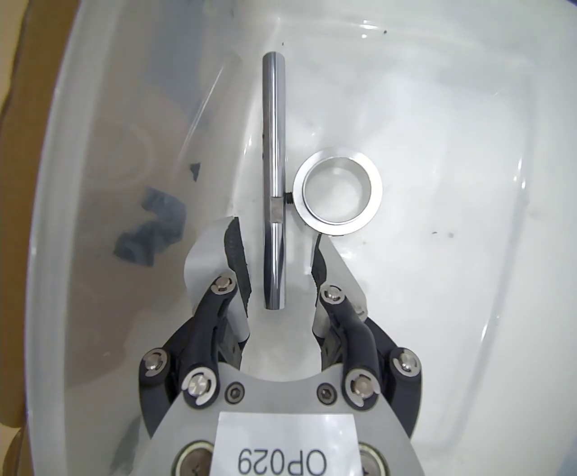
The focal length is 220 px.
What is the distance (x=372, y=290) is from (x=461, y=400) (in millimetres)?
92

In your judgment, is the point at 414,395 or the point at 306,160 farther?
the point at 306,160

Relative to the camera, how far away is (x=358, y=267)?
12.8 cm

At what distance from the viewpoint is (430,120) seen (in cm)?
12.3

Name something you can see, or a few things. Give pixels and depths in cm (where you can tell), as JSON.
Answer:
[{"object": "tray", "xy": [450, 135], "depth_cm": 12.2}, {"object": "rod", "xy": [273, 135]}]

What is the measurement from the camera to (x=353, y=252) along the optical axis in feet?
0.42

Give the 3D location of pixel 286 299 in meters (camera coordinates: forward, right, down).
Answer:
(0.132, 0.006, 0.035)

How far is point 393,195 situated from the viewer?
0.413 ft

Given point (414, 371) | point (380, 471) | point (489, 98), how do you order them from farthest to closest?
point (489, 98) → point (414, 371) → point (380, 471)

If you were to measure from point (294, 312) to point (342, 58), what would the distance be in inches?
6.23

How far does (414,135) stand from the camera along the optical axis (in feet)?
0.41

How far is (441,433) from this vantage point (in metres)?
0.13

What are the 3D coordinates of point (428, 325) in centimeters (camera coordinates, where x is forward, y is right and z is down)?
(12.6, 9.1, 5.0)

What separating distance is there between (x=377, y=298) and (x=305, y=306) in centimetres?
4.3

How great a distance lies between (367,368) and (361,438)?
1.8 cm

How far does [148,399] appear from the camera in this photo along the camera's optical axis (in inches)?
2.44

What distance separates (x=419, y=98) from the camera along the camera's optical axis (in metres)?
0.12
